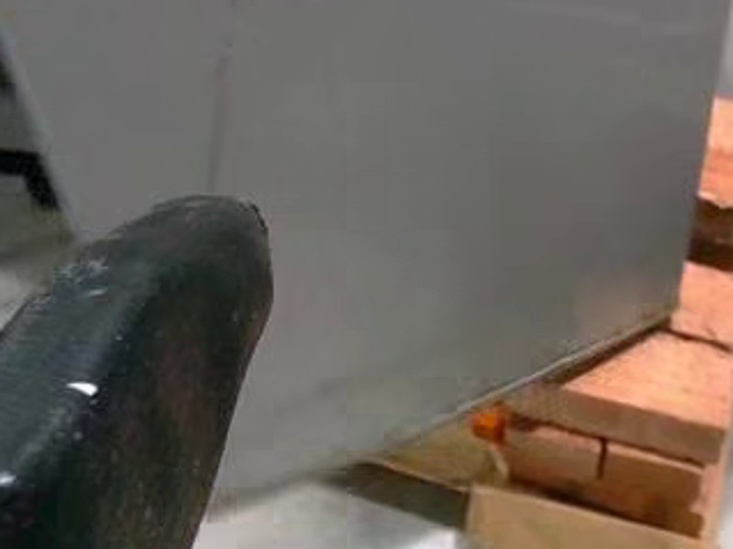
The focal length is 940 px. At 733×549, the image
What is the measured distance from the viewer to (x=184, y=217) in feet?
0.30

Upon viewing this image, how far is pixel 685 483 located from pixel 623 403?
10.2 centimetres

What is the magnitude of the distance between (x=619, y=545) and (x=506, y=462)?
130 mm

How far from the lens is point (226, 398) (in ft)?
0.31

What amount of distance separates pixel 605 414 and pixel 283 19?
49.9cm

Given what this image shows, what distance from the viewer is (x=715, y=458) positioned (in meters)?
0.77

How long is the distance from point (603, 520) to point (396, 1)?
1.797 ft

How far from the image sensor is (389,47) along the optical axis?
0.47 m

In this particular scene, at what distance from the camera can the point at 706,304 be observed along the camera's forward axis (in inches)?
32.54

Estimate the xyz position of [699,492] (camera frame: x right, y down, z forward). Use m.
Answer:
(0.295, 0.195, 0.807)

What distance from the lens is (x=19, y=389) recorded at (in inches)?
2.66

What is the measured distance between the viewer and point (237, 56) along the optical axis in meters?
0.43

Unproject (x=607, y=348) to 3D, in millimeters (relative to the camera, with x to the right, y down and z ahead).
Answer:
(212, 65, 802)

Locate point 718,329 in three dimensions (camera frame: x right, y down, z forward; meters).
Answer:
(0.316, 0.051, 0.808)

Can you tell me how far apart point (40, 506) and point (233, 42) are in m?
0.38

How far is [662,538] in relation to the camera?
0.81m

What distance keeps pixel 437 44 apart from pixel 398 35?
0.03 m

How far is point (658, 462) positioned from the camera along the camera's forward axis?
802 millimetres
